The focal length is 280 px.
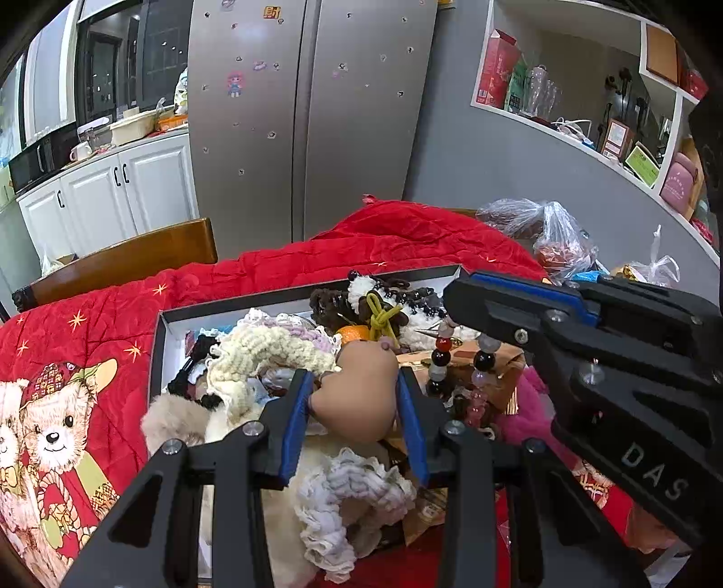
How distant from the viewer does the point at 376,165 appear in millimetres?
1054

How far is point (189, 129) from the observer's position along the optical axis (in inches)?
27.11

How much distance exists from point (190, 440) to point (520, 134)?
0.96m

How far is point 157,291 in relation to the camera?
25.4 cm

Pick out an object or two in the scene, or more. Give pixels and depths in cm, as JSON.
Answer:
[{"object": "dark tray", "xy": [156, 348], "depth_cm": 17.6}, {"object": "tan gourd-shaped toy", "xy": [357, 396], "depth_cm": 9.3}]

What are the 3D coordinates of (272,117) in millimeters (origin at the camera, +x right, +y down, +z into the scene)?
(-285, -647, 783)

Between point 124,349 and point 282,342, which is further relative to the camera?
point 124,349

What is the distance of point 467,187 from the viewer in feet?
2.97

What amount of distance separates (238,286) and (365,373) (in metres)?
0.22

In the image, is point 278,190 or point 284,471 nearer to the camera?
point 284,471

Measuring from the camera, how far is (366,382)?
98 mm

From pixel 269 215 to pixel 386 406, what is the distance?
3.636 ft

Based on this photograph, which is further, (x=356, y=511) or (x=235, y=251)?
(x=235, y=251)

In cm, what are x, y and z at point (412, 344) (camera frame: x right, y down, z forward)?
(3.9, 2.8, 18.3)

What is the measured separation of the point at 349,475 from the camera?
9.2 centimetres

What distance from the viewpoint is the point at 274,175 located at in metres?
0.95

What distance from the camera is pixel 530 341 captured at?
71mm

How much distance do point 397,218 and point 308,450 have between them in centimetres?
33.1
